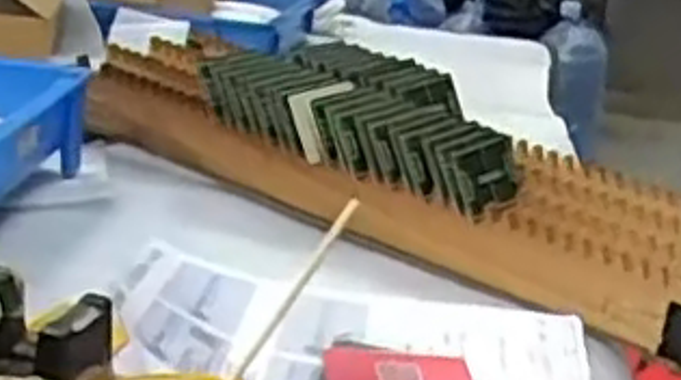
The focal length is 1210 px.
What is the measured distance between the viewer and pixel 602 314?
79.7 cm

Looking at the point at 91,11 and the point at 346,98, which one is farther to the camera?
the point at 91,11

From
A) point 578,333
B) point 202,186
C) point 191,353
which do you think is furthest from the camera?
point 202,186

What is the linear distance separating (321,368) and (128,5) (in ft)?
2.101

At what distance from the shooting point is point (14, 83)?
937mm

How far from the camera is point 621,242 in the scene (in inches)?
31.83

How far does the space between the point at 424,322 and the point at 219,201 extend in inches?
9.06

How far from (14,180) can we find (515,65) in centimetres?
68.2

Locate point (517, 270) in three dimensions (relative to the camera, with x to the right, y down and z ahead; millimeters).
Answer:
(119, 54, 818)

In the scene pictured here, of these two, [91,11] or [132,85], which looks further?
[91,11]

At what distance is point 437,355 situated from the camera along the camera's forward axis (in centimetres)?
73.4

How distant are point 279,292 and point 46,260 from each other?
0.167 meters

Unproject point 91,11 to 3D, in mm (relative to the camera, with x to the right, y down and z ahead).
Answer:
(-258, -185, 1249)

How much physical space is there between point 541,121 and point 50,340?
787mm

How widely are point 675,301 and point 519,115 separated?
0.562 metres

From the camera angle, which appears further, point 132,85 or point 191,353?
point 132,85

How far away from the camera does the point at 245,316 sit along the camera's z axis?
0.746 meters

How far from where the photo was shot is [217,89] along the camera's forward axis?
0.910 meters

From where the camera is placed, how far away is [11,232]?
0.831 metres

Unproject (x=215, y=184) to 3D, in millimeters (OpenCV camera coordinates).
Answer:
(-99, -4, 959)

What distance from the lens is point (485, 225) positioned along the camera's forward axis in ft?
2.734

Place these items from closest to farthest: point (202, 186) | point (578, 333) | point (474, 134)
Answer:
1. point (578, 333)
2. point (474, 134)
3. point (202, 186)

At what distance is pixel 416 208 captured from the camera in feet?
2.797
